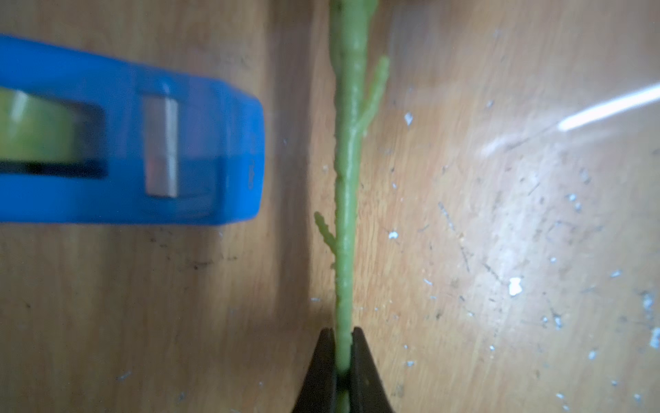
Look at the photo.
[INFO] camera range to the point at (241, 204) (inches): 3.6
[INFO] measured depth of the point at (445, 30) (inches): 3.6
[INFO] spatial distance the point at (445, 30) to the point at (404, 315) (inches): 4.5
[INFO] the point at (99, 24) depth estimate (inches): 4.0
